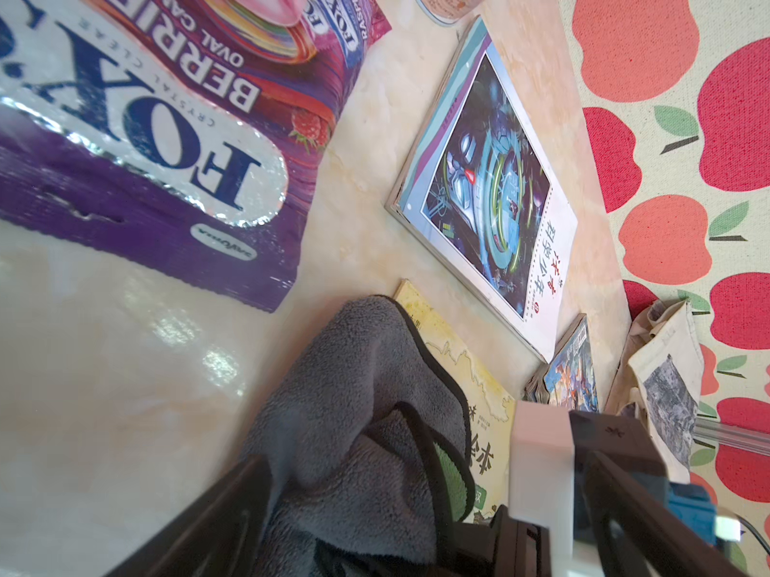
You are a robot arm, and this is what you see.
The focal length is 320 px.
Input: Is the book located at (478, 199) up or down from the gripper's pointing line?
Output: up
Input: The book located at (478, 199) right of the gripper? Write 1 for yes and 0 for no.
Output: 1
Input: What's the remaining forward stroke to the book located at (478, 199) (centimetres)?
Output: 20.6 cm
